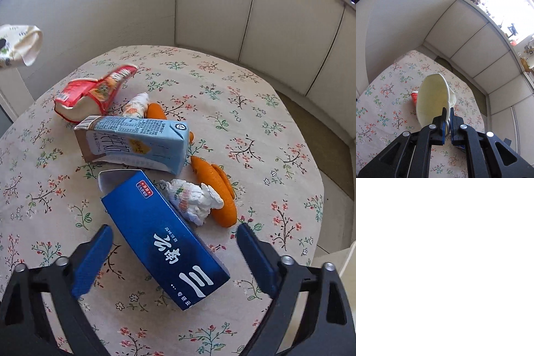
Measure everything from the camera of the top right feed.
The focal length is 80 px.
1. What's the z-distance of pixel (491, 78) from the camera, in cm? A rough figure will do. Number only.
100
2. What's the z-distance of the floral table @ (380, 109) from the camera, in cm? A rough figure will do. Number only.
19
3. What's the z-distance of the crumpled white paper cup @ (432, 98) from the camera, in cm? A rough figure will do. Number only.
16
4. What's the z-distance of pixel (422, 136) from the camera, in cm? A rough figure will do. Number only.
6
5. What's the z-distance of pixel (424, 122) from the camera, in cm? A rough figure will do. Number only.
15
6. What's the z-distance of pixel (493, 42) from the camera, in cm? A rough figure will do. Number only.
69
